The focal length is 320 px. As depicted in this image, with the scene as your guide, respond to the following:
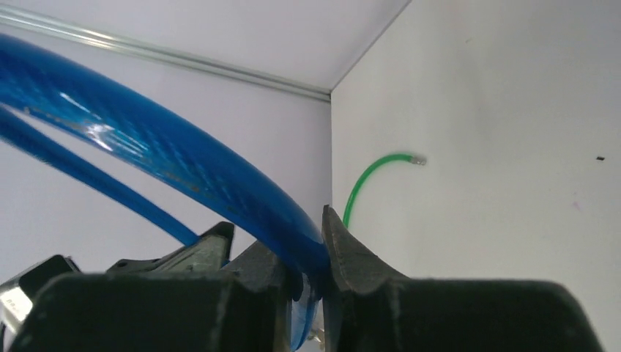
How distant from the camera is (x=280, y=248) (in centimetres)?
8.3

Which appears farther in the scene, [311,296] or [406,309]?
[311,296]

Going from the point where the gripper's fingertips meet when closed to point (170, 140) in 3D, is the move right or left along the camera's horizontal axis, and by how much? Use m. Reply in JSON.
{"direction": "left", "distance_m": 0.028}

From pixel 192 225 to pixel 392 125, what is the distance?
485mm

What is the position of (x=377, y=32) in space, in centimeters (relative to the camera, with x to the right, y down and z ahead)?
(14.9, -33.3, 73.1)

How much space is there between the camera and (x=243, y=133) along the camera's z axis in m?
0.83

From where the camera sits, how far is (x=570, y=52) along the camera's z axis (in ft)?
1.08

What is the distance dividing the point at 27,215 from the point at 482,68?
32.74 inches

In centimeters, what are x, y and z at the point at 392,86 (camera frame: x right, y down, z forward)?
(15.7, -17.9, 62.8)

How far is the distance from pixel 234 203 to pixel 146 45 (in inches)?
33.81

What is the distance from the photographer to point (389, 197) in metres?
0.59

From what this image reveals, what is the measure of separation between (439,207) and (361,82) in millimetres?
401

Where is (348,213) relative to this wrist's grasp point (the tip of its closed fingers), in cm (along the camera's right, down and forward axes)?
(8.2, 6.6, 56.8)

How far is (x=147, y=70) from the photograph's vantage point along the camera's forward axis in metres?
0.78

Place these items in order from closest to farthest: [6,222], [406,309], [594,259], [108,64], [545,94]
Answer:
[406,309], [594,259], [545,94], [6,222], [108,64]

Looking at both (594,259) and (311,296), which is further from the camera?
(594,259)

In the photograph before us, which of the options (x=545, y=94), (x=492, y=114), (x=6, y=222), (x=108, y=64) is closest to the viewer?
(x=545, y=94)

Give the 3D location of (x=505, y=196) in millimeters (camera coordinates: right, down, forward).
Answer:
(230, 24, 375)

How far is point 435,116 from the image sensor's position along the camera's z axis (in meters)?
0.50

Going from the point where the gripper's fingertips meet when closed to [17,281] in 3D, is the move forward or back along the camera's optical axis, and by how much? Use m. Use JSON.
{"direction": "forward", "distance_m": 0.090}

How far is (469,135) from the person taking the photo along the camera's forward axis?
1.428 ft

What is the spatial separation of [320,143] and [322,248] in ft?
2.75

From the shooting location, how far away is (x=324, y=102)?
0.97 m

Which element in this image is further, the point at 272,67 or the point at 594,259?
the point at 272,67

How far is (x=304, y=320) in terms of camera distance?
0.363 ft

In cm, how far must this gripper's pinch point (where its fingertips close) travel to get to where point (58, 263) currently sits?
24.8

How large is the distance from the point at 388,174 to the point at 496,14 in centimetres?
29.8
